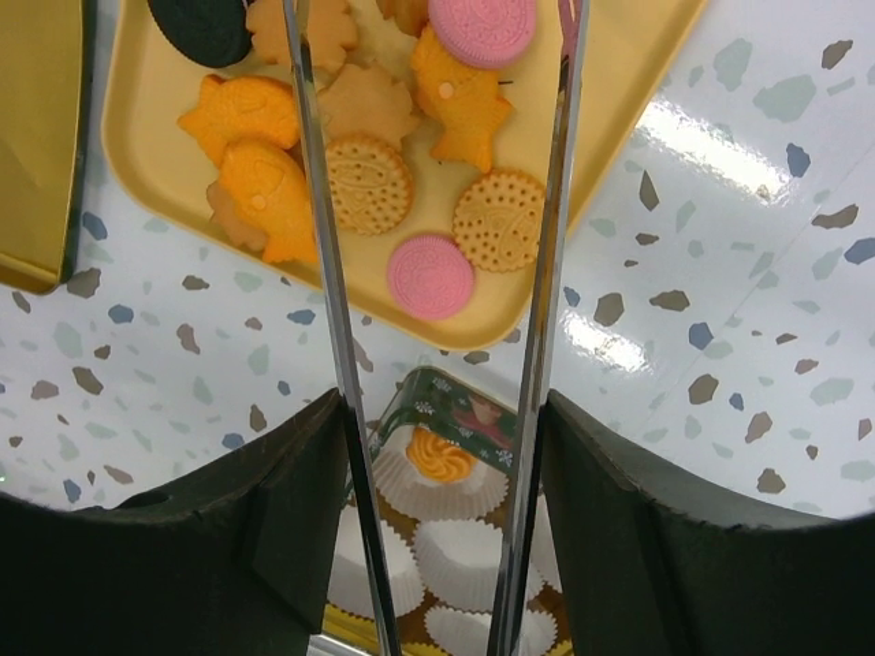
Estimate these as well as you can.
### If the arm on the image's right takes whichever of the two is further right, which does it take, the round lattice biscuit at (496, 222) or the orange fish-shaped cookie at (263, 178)?
the round lattice biscuit

### Between the orange fish-shaped cookie and the round lattice biscuit, which has the smaller pixel column number, counting from the image's left edge: the orange fish-shaped cookie or the round lattice biscuit?
the orange fish-shaped cookie

### Once the photo is flipped left to right, which side of the frame holds the yellow tray at (636, 34), left or right?
left

### If only the right half of the picture were kept, would the part of the yellow tray at (636, 34) be cropped out?
no

